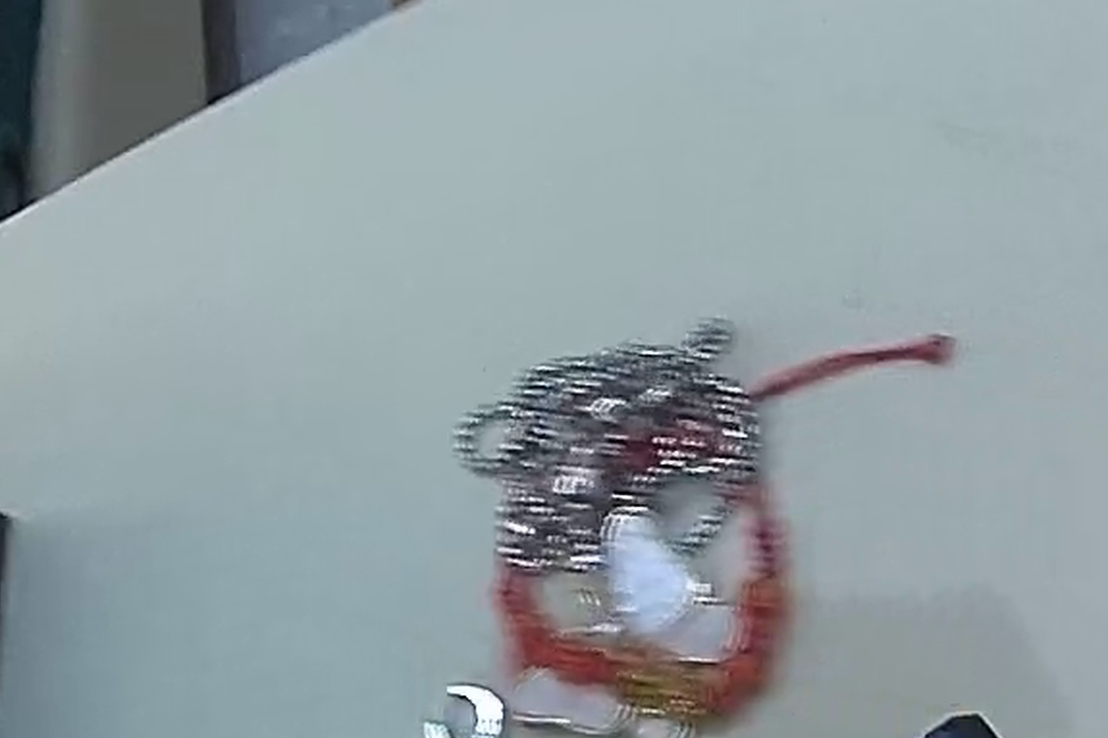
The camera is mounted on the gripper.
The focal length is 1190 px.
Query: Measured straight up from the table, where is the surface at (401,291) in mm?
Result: approx. 0 mm
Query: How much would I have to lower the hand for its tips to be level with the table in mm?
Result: approx. 75 mm
